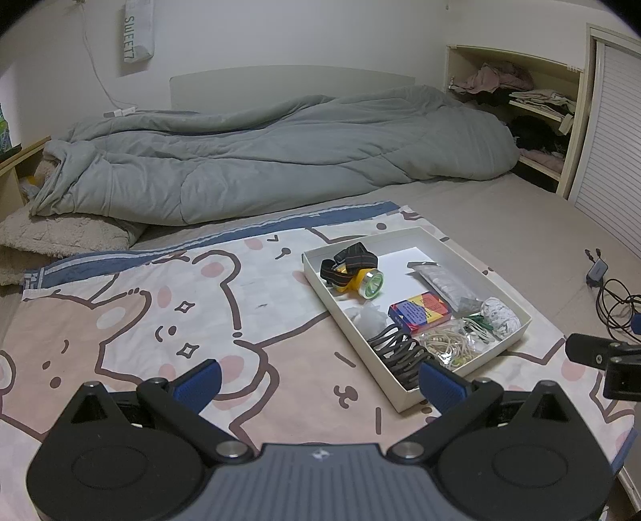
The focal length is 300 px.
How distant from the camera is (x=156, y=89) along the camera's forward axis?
85.0cm

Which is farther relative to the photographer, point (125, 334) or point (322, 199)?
point (322, 199)

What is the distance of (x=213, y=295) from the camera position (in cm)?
50.1

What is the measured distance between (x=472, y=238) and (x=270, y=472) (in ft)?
2.56

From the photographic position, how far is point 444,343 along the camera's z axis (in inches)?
15.24

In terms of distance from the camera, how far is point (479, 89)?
1093 millimetres

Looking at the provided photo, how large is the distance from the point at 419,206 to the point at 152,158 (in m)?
0.78

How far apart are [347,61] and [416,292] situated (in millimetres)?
1190

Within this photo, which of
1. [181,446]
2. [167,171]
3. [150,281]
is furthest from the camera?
[167,171]

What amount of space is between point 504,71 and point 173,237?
1.78 metres

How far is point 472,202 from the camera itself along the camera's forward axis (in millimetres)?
869

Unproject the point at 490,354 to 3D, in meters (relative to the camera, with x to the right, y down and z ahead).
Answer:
(0.242, 0.087, 0.368)

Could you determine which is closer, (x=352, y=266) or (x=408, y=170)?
(x=352, y=266)

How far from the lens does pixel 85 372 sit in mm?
354

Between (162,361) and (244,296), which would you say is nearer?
(162,361)

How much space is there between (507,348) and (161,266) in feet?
2.13

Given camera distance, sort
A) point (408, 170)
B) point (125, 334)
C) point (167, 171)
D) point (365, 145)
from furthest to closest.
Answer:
point (408, 170) → point (365, 145) → point (167, 171) → point (125, 334)

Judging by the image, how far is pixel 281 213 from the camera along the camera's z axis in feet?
2.54

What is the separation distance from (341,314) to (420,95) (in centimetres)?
122.7

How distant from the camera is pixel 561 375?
346mm

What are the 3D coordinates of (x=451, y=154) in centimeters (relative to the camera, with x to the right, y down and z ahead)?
(48.8, -51.0, 94.8)

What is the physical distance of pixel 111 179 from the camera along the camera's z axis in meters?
0.55

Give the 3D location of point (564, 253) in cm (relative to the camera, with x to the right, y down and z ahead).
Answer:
(72.1, -11.7, 65.7)
